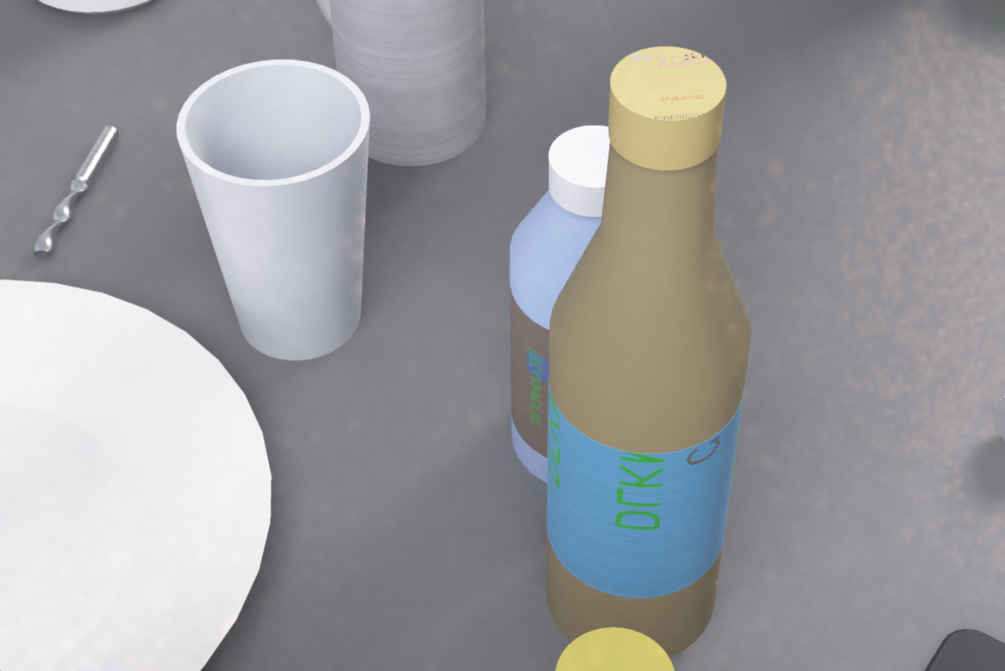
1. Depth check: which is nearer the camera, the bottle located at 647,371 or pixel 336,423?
bottle located at 647,371
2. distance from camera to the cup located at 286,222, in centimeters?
64.0
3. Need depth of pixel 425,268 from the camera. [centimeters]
74.1
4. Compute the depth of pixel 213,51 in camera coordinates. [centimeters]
84.0
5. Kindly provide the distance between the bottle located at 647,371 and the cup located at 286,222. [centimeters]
18.8
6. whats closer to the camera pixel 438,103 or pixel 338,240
pixel 338,240
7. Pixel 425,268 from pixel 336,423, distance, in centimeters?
8.9
